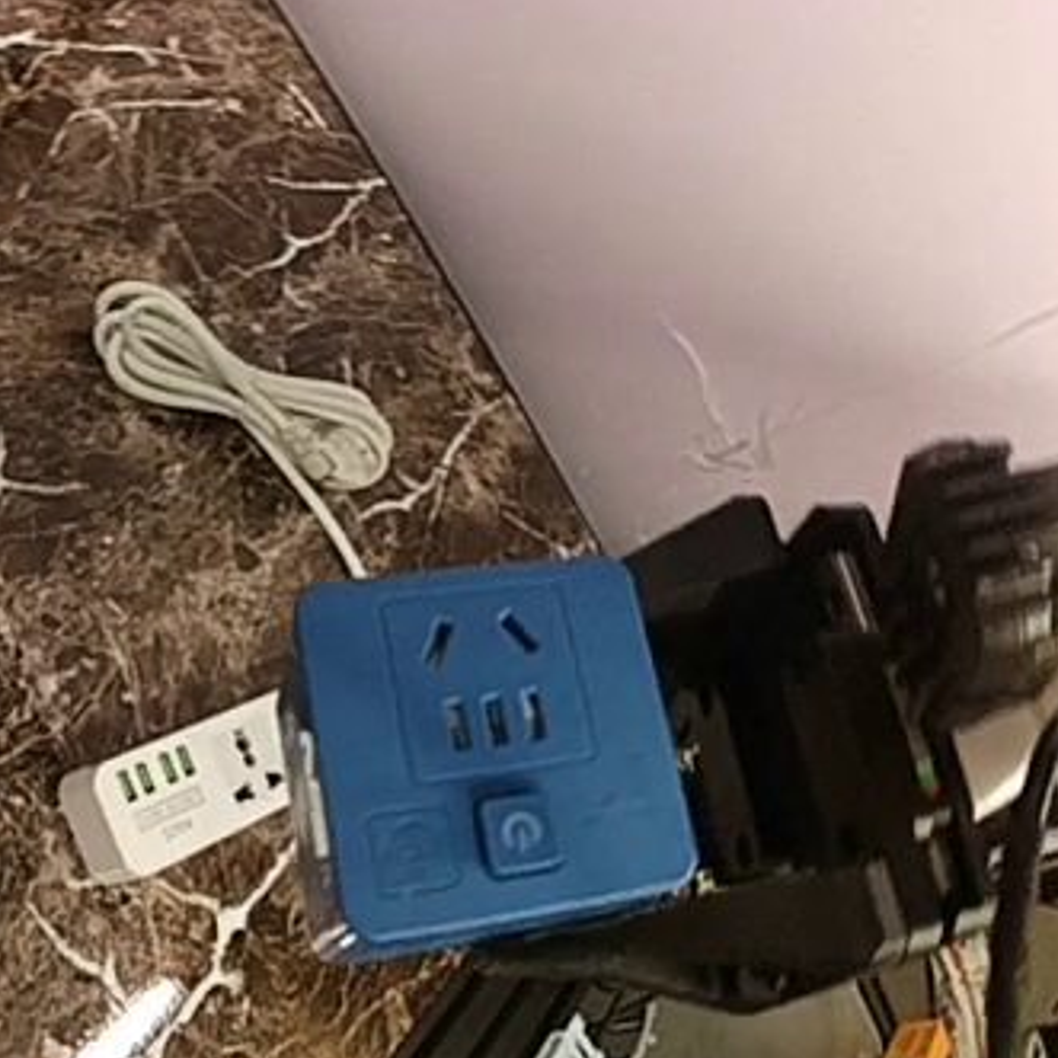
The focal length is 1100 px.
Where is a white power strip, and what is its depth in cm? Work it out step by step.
Pixel: (177, 794)
Edge pixels: (163, 739), (207, 845)
Apparent size = sqrt((207 - 163)^2 + (845 - 739)^2) = 115 px
Physical size: about 4.7 cm
Depth = focal length * physical size / apparent size = 1100 * 4.7 / 115 = 45.0 cm
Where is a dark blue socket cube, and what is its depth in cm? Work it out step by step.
Pixel: (481, 768)
Edge pixels: (455, 571), (510, 931)
Apparent size = sqrt((510 - 455)^2 + (931 - 571)^2) = 364 px
Physical size: about 5.9 cm
Depth = focal length * physical size / apparent size = 1100 * 5.9 / 364 = 17.8 cm
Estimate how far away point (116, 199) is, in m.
0.54
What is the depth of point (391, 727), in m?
0.17
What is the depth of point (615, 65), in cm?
66.7
